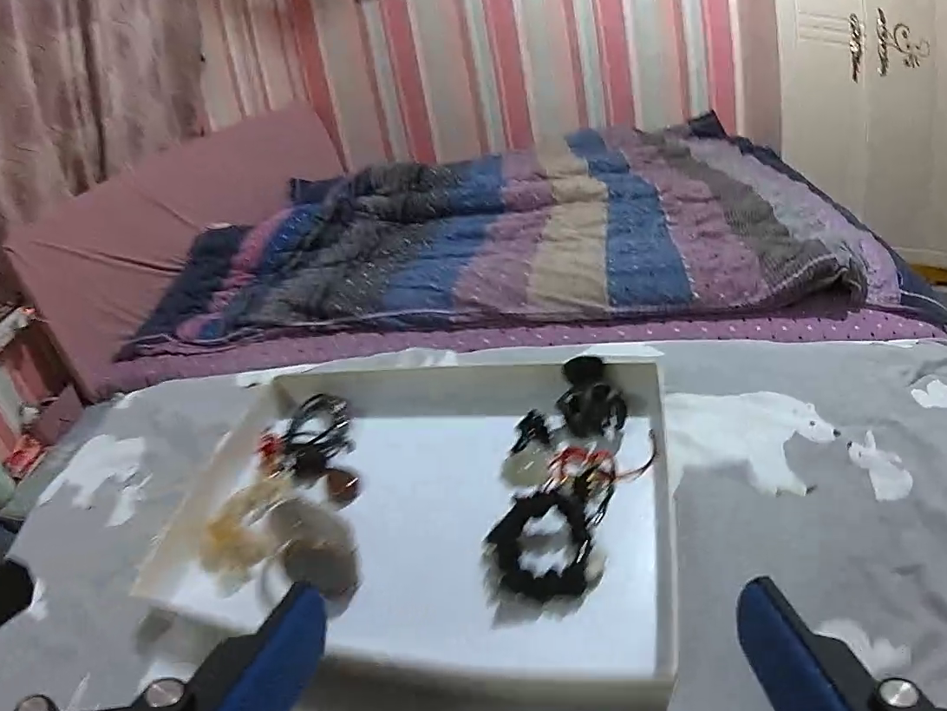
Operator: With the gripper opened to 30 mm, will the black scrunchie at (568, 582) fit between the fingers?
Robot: No.
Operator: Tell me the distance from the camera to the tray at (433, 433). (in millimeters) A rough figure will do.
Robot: 403 mm.
